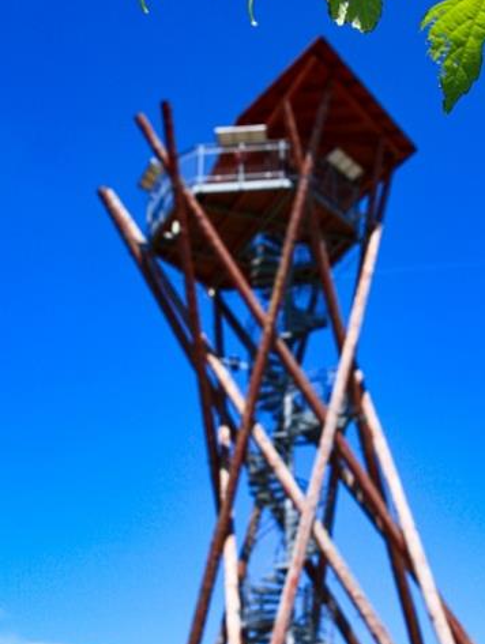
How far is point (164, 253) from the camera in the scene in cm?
1579

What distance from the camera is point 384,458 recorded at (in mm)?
14434

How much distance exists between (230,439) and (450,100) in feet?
47.8

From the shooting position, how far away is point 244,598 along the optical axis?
1419 centimetres

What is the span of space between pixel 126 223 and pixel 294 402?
3.66 meters

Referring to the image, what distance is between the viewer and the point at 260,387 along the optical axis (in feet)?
47.7

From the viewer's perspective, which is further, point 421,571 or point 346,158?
point 346,158

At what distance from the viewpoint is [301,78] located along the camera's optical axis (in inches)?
592

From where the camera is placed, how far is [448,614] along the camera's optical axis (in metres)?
13.9

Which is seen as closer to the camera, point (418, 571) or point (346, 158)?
point (418, 571)

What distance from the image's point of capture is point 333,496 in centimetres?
1549

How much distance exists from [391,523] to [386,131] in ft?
19.6

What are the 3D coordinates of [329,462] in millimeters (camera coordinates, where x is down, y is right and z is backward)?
(1899, 1185, -14108)

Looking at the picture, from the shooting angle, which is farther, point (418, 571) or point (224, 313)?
point (224, 313)

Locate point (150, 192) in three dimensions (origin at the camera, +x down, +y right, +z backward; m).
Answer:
(-1.96, -1.38, -15.64)

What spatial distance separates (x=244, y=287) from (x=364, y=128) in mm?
3371

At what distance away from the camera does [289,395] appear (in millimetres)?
15271

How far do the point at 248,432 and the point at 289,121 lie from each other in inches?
176

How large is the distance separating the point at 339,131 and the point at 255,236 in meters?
2.12

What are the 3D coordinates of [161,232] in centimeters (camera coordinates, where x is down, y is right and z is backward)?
(-133, -118, -1524)

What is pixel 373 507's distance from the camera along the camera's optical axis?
47.6 feet
